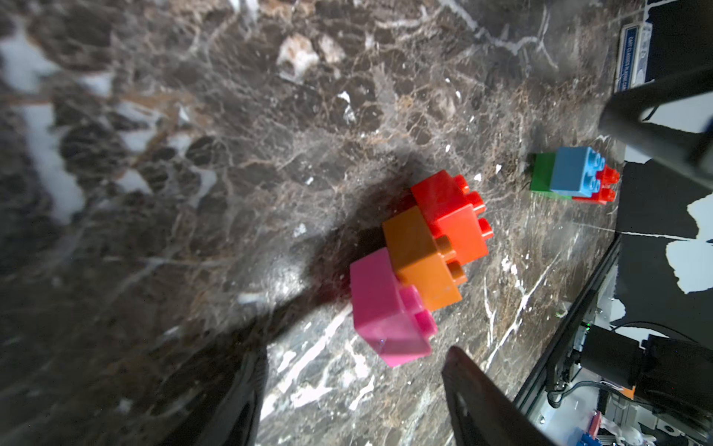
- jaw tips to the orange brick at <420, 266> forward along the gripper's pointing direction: 1.5 centimeters.
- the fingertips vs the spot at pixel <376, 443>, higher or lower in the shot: Higher.
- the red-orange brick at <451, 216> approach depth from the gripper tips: 3.1 centimeters.
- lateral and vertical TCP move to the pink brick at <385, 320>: 1.2 centimeters right and 1.8 centimeters up.
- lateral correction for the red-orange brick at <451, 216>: Right.
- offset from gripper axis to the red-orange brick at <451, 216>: 4.2 centimeters right and 4.1 centimeters up.
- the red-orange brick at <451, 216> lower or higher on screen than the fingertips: Higher.
